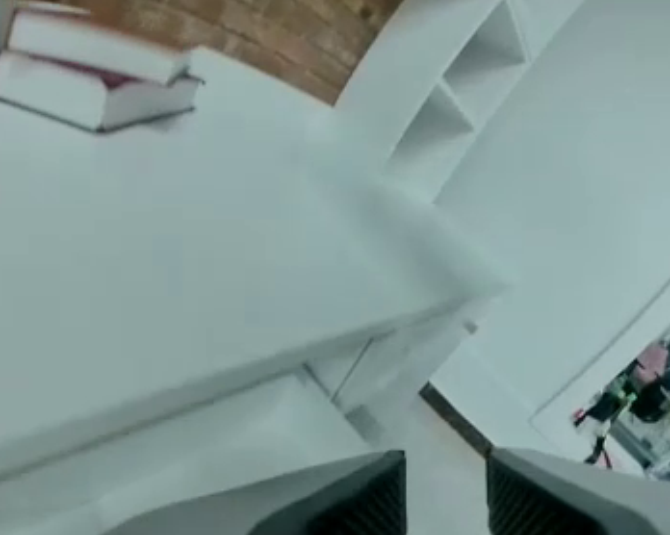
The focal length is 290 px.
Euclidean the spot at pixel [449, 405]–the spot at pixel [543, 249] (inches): 30
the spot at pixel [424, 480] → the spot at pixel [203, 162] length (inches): 40
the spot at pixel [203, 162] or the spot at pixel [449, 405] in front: spot at pixel [203, 162]
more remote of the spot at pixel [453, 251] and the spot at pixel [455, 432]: spot at pixel [455, 432]
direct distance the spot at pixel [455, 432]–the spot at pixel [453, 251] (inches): 37
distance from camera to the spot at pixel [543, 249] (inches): 32
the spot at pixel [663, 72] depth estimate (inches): 19
